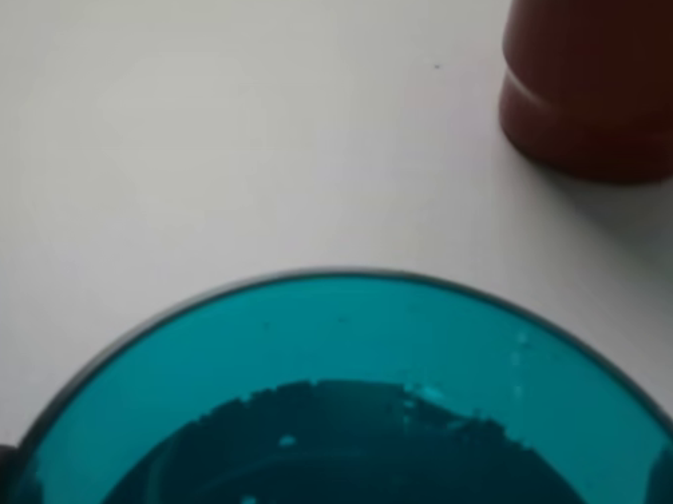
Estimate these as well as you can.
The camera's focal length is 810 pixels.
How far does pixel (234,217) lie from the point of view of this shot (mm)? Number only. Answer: 235
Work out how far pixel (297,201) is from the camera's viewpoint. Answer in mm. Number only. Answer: 241
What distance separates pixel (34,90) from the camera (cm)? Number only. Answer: 26.9
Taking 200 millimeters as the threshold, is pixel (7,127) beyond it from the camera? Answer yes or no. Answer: yes
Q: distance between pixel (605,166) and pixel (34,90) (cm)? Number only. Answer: 18.4
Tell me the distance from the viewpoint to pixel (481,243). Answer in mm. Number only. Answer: 234
